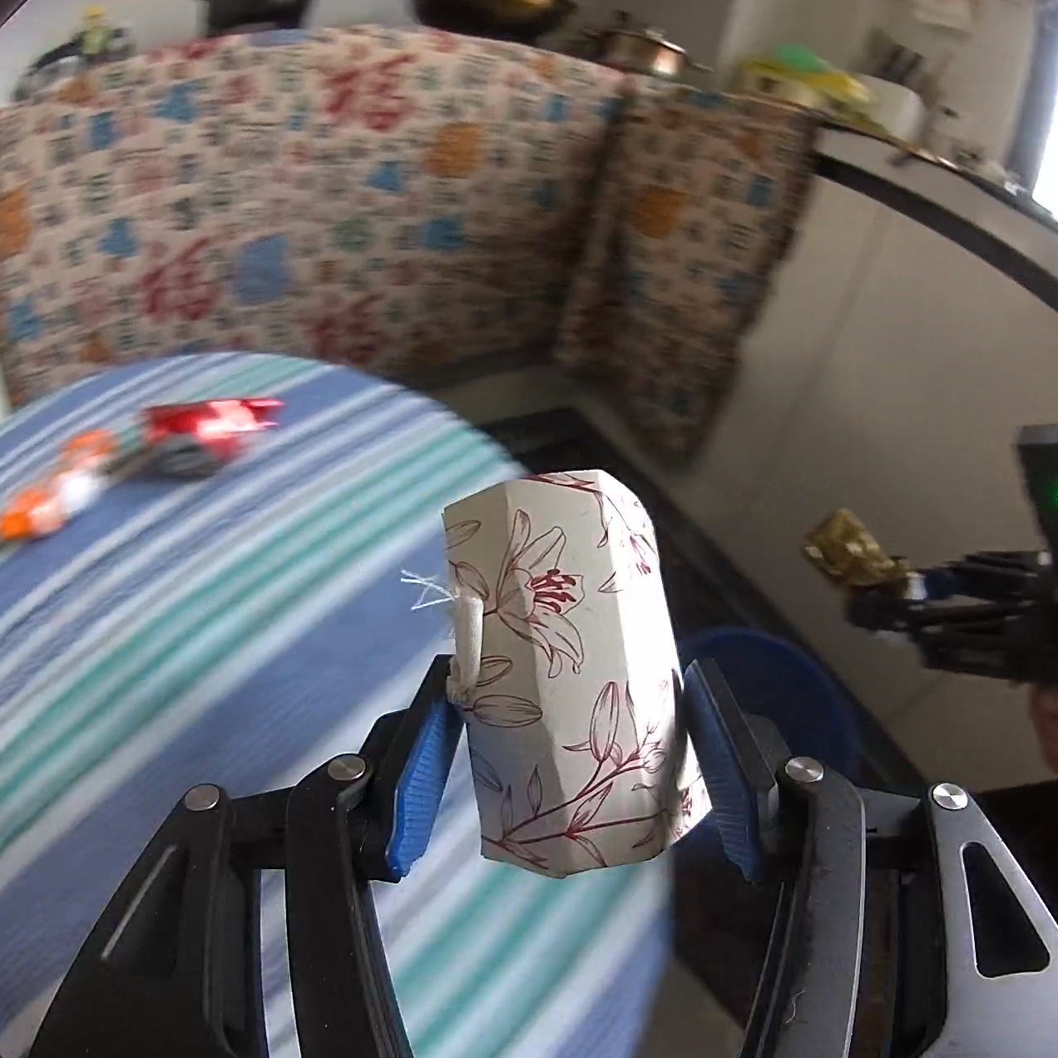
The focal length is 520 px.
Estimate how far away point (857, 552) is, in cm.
26.9
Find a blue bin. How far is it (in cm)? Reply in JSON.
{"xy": [773, 679], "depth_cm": 59.6}
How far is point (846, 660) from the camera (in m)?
0.726
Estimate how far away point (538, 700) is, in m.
0.090
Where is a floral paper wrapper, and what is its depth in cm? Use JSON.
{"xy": [584, 766], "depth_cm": 8.6}
